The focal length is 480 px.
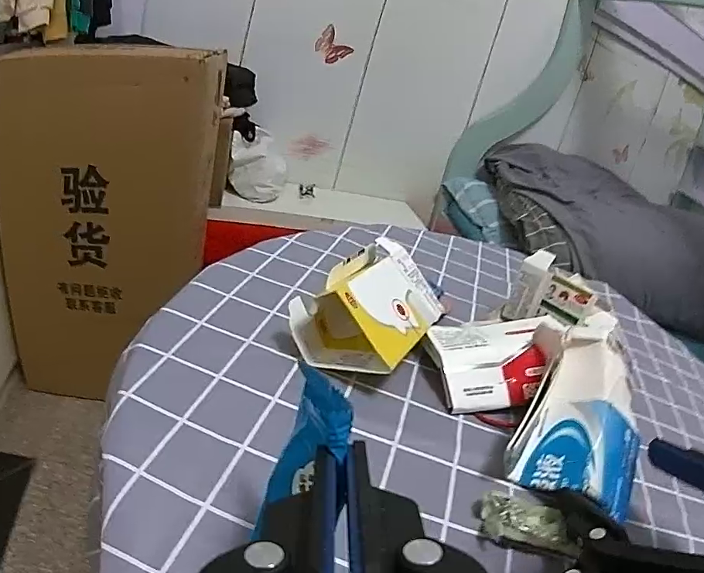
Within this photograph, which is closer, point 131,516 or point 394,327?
point 131,516

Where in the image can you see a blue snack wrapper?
(303, 442)

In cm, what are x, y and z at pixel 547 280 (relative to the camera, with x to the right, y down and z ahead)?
(15.0, -0.7, 34.5)

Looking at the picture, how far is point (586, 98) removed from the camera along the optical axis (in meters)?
1.57

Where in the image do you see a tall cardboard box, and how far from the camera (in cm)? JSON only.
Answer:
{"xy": [105, 207], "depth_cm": 83.8}

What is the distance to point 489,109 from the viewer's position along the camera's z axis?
1568mm

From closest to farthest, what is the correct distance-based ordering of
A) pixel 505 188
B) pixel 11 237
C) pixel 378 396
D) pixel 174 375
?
pixel 174 375 → pixel 378 396 → pixel 11 237 → pixel 505 188

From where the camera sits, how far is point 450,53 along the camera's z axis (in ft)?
4.77

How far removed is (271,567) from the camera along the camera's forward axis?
0.07m

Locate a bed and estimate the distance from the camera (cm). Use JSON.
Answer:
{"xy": [640, 247], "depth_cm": 115.1}

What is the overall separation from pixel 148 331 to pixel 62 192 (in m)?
0.73

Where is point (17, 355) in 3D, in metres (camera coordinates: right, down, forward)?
(-0.854, 0.152, 0.989)

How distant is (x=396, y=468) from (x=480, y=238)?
1316 millimetres

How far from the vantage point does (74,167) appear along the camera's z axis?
783mm

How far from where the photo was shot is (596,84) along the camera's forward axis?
154.4 centimetres

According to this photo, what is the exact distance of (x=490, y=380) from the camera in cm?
27.4

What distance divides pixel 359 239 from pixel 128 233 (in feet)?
2.03

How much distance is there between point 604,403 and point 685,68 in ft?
6.73

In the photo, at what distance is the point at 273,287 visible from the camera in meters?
0.34
